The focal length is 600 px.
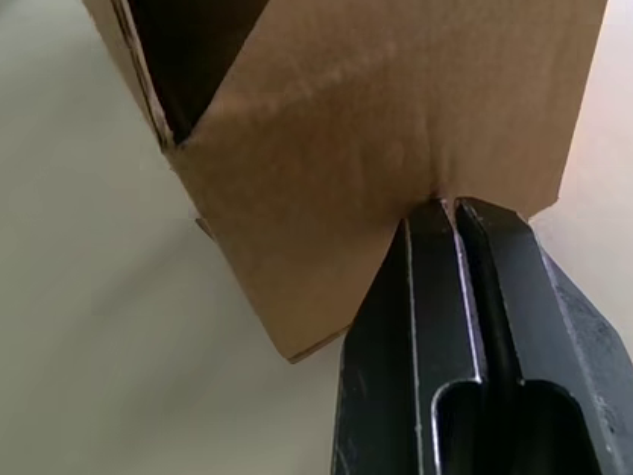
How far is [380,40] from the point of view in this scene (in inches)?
2.76

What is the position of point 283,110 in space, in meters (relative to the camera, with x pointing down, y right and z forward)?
(-0.015, -0.004, 0.069)

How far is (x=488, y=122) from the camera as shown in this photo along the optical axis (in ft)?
0.30

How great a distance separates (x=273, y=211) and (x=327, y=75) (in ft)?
0.07

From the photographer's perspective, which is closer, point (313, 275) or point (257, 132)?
point (257, 132)

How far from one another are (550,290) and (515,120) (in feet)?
0.13

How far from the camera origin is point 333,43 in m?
0.07

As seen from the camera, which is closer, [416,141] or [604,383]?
[604,383]

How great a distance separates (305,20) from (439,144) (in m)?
0.03

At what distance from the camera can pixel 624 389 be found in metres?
0.06

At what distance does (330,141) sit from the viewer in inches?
2.99

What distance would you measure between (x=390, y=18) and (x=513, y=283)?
3.4cm

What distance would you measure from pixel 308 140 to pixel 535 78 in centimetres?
4.1

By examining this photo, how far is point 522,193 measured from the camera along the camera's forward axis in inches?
4.57

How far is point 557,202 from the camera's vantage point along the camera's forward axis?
13.4cm

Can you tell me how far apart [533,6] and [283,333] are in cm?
6.7

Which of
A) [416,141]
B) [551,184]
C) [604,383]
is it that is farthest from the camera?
[551,184]

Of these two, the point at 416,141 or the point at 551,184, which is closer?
the point at 416,141

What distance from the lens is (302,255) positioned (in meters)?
0.09

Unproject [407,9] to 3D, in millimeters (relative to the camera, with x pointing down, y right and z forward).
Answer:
(-28, 11, 70)

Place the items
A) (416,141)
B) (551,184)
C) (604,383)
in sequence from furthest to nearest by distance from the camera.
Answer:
(551,184), (416,141), (604,383)

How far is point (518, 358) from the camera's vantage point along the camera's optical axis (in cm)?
6.0

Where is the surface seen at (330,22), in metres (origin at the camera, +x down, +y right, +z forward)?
(-0.025, 0.002, 0.068)
